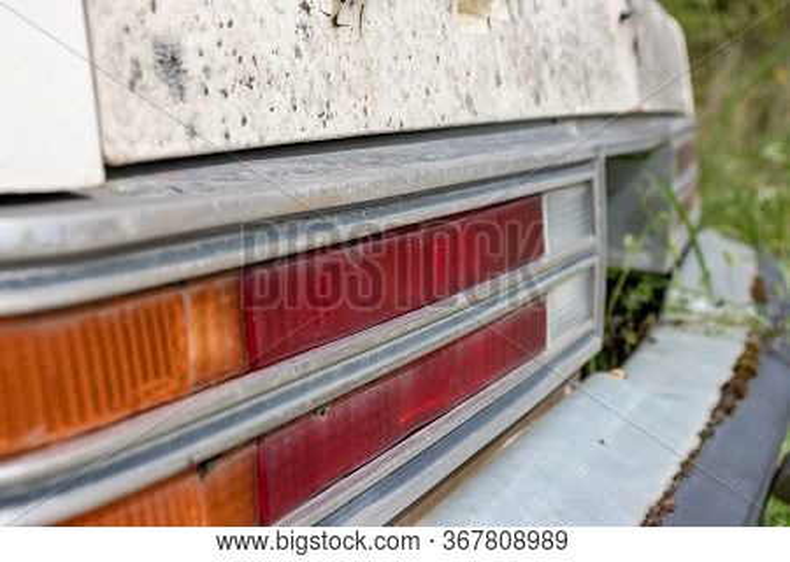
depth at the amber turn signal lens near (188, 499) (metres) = 0.493
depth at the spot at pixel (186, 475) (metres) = 0.490
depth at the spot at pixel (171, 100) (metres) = 0.495
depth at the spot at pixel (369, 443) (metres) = 0.567
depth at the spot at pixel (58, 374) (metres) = 0.458
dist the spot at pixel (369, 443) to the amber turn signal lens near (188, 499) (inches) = 3.9
